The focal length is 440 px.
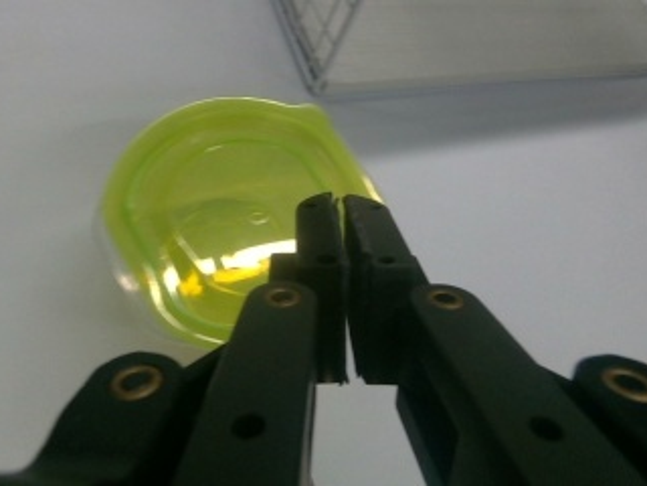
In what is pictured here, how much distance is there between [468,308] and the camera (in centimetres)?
7.4

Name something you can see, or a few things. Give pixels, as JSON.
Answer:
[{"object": "bowl", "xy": [227, 215]}]

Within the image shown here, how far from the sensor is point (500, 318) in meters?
0.260

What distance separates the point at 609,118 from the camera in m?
0.377

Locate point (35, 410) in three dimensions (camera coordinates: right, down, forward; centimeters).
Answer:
(-11.2, 6.5, 16.4)

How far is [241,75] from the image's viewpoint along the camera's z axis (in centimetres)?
25.8

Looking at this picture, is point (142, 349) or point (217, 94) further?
point (217, 94)

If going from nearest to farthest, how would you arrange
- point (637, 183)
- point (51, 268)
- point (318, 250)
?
point (318, 250) < point (51, 268) < point (637, 183)

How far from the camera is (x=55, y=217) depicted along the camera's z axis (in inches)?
7.62

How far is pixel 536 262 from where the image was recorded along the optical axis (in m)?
0.287

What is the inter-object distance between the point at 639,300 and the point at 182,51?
13.45 inches

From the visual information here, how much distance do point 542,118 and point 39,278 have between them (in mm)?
354

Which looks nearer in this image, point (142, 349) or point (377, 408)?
point (142, 349)

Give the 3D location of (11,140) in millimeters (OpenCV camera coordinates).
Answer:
(-146, -48, 198)

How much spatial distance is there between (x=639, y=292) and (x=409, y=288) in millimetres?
308

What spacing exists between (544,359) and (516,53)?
22.7cm

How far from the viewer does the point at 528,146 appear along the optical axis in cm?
32.9

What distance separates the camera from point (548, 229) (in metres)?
0.304
